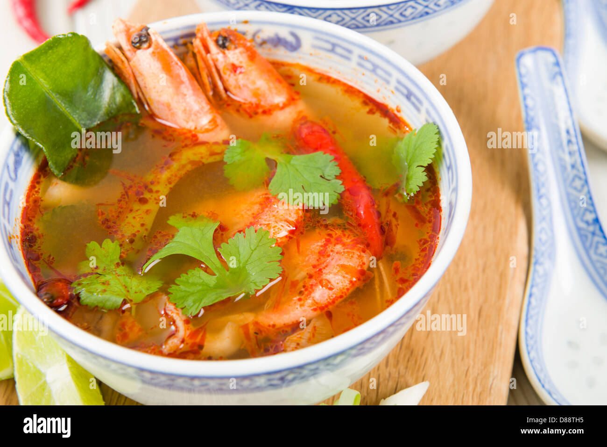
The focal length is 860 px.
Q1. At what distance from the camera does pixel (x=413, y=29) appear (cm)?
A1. Around 29.4 centimetres

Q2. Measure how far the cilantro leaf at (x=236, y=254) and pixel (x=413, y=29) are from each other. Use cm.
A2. Around 10.5 centimetres

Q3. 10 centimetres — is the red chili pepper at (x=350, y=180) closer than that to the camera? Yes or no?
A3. No

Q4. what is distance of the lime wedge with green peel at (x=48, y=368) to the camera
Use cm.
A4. Around 25.4 centimetres

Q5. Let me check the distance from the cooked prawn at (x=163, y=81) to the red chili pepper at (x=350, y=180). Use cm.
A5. Around 6.9 centimetres

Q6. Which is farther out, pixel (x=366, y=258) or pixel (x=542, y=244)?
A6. Pixel (x=542, y=244)

